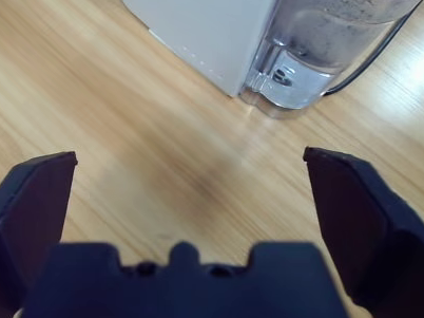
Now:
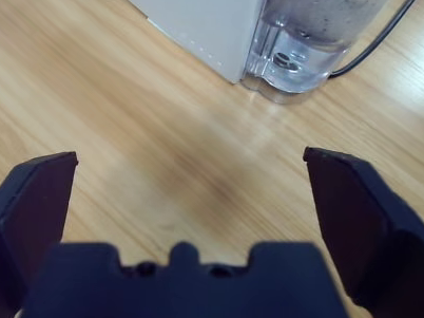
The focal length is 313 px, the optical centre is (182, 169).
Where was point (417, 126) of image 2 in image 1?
[403, 144]
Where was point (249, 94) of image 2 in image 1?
[247, 108]
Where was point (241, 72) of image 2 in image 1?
[240, 86]
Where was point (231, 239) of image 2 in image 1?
[226, 247]
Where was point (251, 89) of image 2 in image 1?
[249, 103]
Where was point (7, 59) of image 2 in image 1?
[6, 63]
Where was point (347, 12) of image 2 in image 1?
[348, 37]
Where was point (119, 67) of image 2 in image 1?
[120, 76]
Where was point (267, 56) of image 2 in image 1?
[267, 73]
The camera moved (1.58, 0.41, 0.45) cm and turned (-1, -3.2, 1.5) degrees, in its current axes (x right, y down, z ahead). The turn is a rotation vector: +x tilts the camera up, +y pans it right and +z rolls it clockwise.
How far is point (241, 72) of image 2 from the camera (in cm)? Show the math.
Same point in image 1: (240, 86)
Lens distortion: small
Without the rotation = (240, 86) rotated by (1, 3.2, -1.5) degrees = (256, 77)
Shift in x = 256 - 241 = 15 px
Pixels from centre = 256 - 182 = 74 px
Depth = (focal length * move right - pixels from centre * move ahead) / shift = (313 * 1.58 - 74 * 0.45) / 15 = (494.54 - 33.3) / 15 = 461.24 / 15 = 30.7 cm
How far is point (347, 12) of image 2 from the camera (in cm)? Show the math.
Same point in image 1: (348, 37)
Lens distortion: small
Without the rotation = (348, 37) rotated by (1, 3.2, -1.5) degrees = (369, 21)
Shift in x = 369 - 347 = 22 px
Pixels from centre = 369 - 182 = 187 px
Depth = (focal length * move right - pixels from centre * move ahead) / shift = (313 * 1.58 - 187 * 0.45) / 22 = (494.54 - 84.15) / 22 = 410.39 / 22 = 18.7 cm
